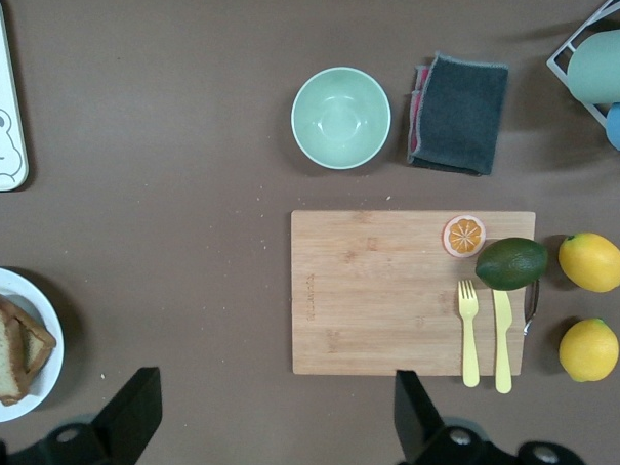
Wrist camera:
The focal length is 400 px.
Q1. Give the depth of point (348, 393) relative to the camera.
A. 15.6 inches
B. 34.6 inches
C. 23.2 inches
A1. C

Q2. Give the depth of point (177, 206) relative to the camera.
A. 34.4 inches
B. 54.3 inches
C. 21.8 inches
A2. C

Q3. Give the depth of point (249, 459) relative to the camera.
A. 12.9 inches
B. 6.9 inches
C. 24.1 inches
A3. C

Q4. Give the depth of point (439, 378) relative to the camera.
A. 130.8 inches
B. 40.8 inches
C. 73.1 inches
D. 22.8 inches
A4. D

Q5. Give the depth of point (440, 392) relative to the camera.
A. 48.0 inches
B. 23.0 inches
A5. B

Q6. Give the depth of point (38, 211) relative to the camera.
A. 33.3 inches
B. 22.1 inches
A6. B

